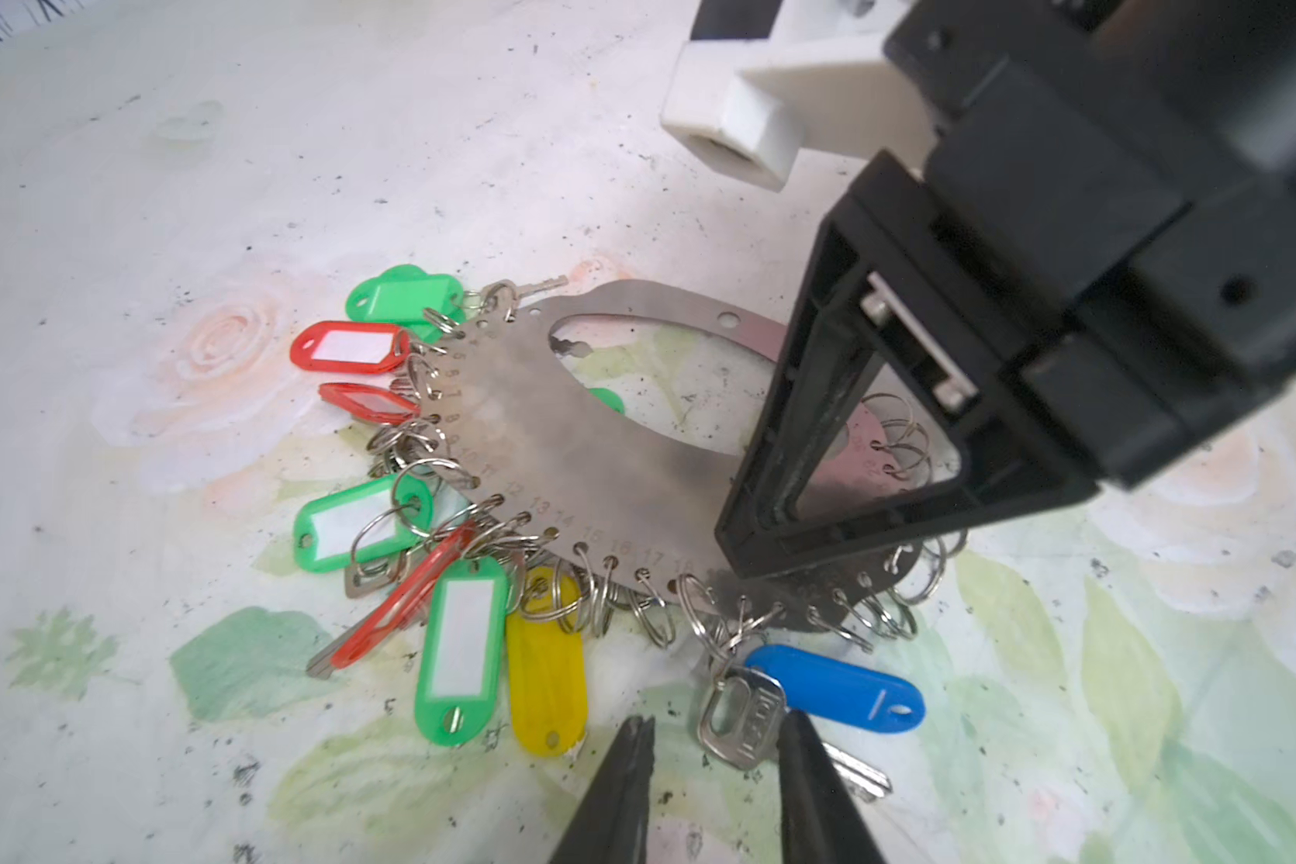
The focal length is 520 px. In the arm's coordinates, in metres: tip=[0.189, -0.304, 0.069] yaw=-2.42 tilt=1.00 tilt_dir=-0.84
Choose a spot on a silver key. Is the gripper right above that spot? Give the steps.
Silver key: at (738, 714)
Spot straight below the gripper: (715, 759)
Error right in the image: about 0.006 m
Error up in the image: about 0.010 m
Image right, in the arm's axes = (cos(yaw), sin(yaw)) = (cos(-2.42), sin(-2.42)) = (-0.751, -0.661)
Image up, in the arm's axes = (-sin(yaw), cos(yaw)) = (0.661, -0.751)
Move = error right * image right + error up * image up = 0.006 * (-0.751, -0.661) + 0.010 * (0.661, -0.751) = (0.002, -0.011) m
Target = tip + move = (0.189, -0.304) + (0.002, -0.011) = (0.191, -0.315) m
Distance to move = sqrt(0.002^2 + (-0.011)^2) = 0.011 m
Lined up (within 0.02 m)? 0.011 < 0.02, so yes
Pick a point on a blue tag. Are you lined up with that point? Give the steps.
Blue tag: at (845, 696)
Spot straight below the gripper: (715, 759)
Error right in the image: about 0.035 m
Error up in the image: about 0.014 m
Image right, in the arm's axes = (cos(yaw), sin(yaw)) = (cos(-2.42), sin(-2.42)) = (-0.751, -0.661)
Image up, in the arm's axes = (-sin(yaw), cos(yaw)) = (0.661, -0.751)
Move = error right * image right + error up * image up = 0.035 * (-0.751, -0.661) + 0.014 * (0.661, -0.751) = (-0.017, -0.034) m
Target = tip + move = (0.189, -0.304) + (-0.017, -0.034) = (0.172, -0.338) m
Distance to move = sqrt((-0.017)^2 + (-0.034)^2) = 0.038 m
Lined up (within 0.02 m)? 0.038 >= 0.02, so no
